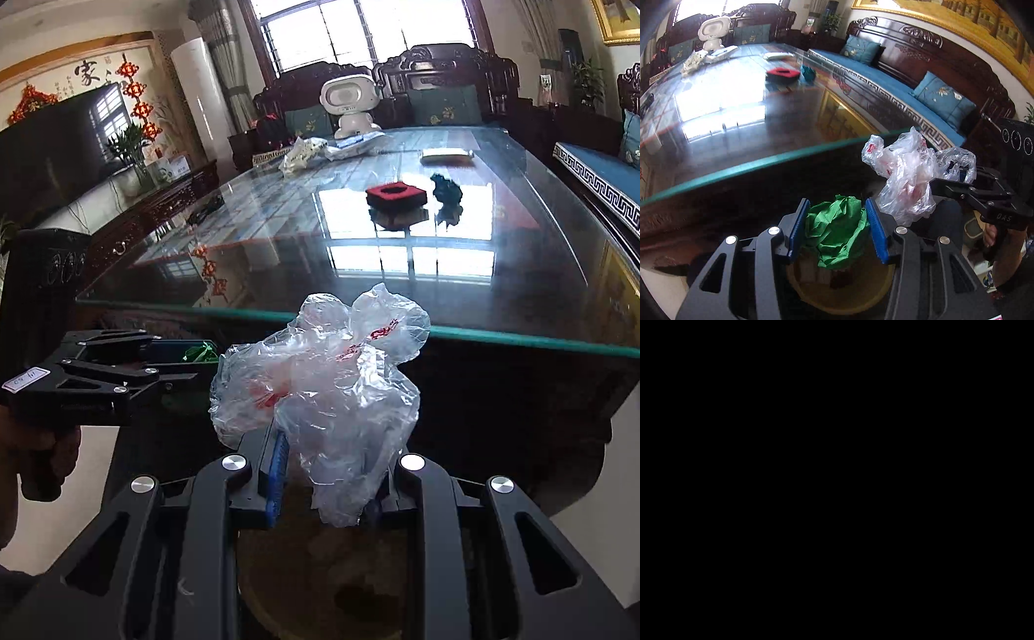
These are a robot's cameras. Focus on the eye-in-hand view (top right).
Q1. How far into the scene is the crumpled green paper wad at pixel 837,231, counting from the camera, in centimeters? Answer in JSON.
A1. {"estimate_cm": 9.9}

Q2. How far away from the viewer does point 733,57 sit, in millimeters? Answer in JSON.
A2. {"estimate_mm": 441}

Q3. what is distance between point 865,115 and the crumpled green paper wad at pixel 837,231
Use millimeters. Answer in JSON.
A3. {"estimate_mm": 258}

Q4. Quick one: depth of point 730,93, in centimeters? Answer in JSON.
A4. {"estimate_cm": 23.4}

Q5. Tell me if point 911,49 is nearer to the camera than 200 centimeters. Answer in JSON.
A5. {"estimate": true}

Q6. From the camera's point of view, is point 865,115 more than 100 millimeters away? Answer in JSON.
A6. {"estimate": true}

